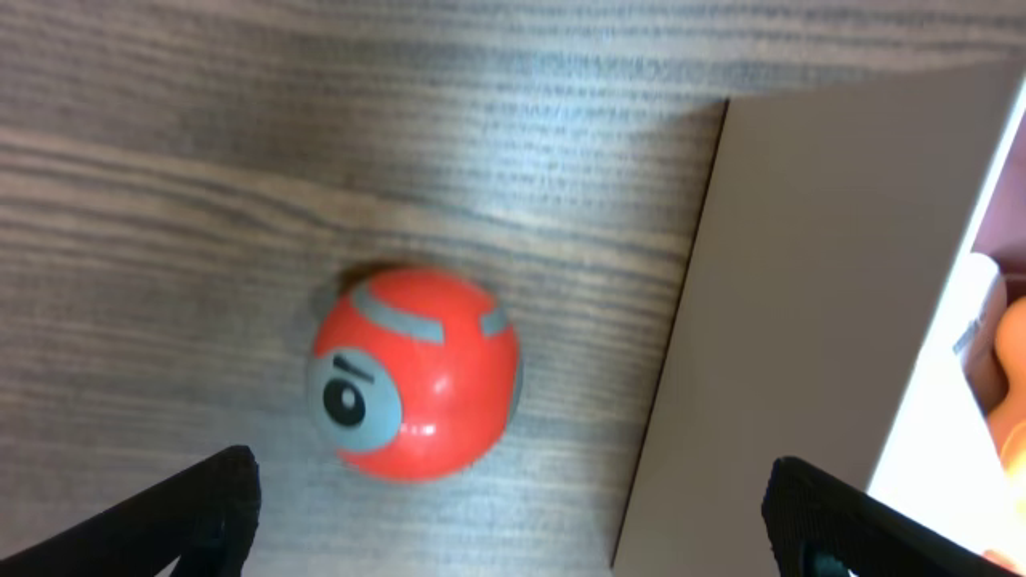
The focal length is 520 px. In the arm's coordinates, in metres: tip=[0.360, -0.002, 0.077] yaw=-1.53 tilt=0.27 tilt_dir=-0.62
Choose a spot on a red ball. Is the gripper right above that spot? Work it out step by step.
Red ball: pixel (414, 371)
Spot straight below the gripper: (488, 396)
Gap right in the image ≈ -0.018 m
Gap up in the image ≈ 0.008 m
Image right, in the arm's axes = (cos(yaw), sin(yaw)) = (cos(-1.53), sin(-1.53)) = (0.041, -0.999)
Image up, in the arm's axes = (-sin(yaw), cos(yaw)) = (0.999, 0.041)
Move = gap right · image right + gap up · image up = -0.018 · (0.041, -0.999) + 0.008 · (0.999, 0.041) = (0.007, 0.018) m
Target = tip + move = (0.360, -0.002) + (0.007, 0.018) = (0.367, 0.016) m
Distance to move = √(0.007² + 0.018²) = 0.019 m
Lined up (within 0.02 m)? 0.019 < 0.02, so yes
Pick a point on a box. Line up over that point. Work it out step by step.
Box: pixel (813, 375)
Spot straight below the gripper: (488, 396)
Gap right in the image ≈ 0.074 m
Gap up in the image ≈ 0.007 m
Image right, in the arm's axes = (cos(yaw), sin(yaw)) = (cos(-1.53), sin(-1.53)) = (0.041, -0.999)
Image up, in the arm's axes = (-sin(yaw), cos(yaw)) = (0.999, 0.041)
Move = gap right · image right + gap up · image up = 0.074 · (0.041, -0.999) + 0.007 · (0.999, 0.041) = (0.010, -0.074) m
Target = tip + move = (0.360, -0.002) + (0.010, -0.074) = (0.370, -0.076) m
Distance to move = √(0.010² + (-0.074)²) = 0.075 m
Lined up before moving (within 0.02 m)? 0.075 ≥ 0.02, so no
